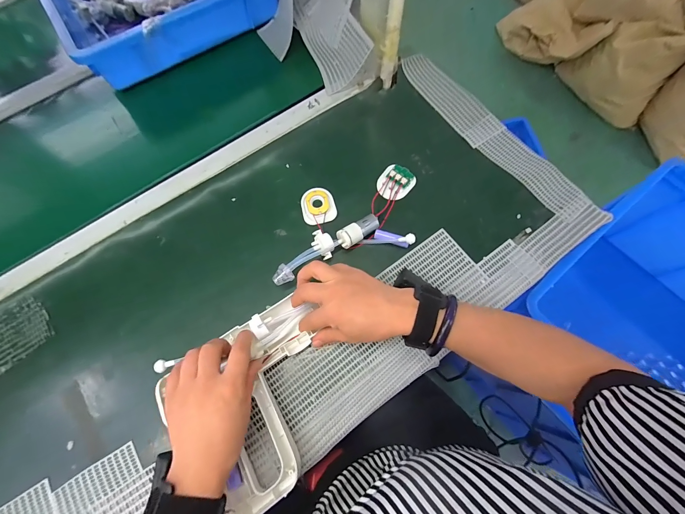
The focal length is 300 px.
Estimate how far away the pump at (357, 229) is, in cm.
42.1
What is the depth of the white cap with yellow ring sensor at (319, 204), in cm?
45.0
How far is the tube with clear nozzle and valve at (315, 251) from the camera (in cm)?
40.5
